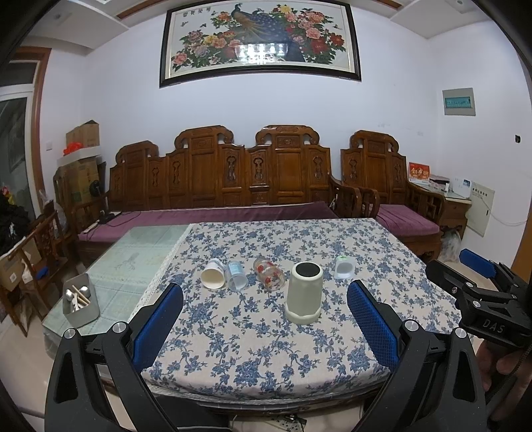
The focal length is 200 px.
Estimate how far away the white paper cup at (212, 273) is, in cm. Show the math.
Real size ≈ 6.9 cm
Edge pixels: (200, 273), (224, 273)
Size in pixels = 224 - 200 = 24 px
Depth = focal length * real size / size in pixels = 200 * 6.9 / 24 = 57.5 cm
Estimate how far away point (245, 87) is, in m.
1.43
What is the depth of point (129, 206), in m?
1.67
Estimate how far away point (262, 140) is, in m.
1.58
